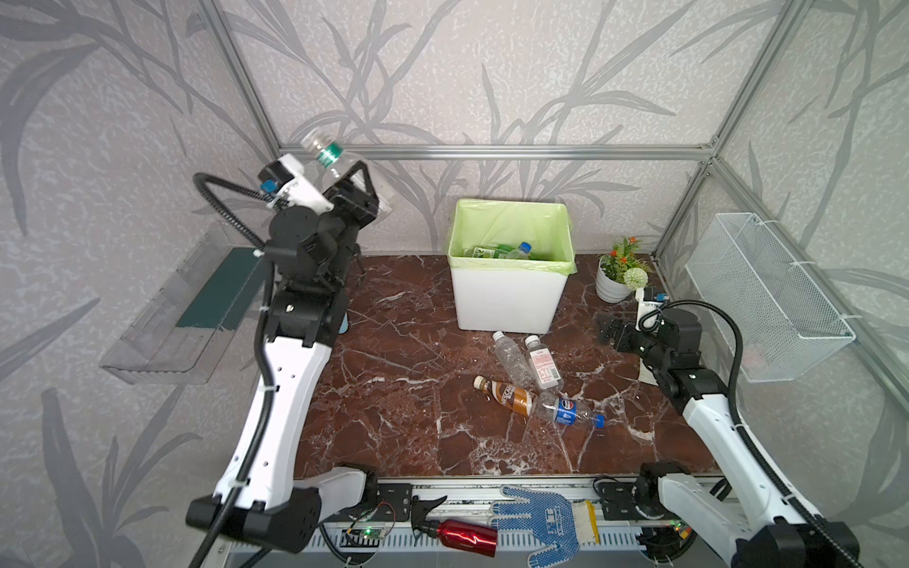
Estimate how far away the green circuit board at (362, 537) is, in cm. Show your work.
Edges: (341, 537), (382, 537)
Real span ≈ 8.4 cm
Span in the image = 382 - 341 = 41 px
Focal length ≈ 350 px
Depth = focal length * real span / span in the image = 350 * 8.4 / 41 = 71.7 cm
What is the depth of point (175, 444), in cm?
66.5
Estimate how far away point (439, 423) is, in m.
0.865
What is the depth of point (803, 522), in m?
0.404
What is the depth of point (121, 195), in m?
0.560
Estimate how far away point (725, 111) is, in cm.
91.0
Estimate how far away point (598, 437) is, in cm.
84.3
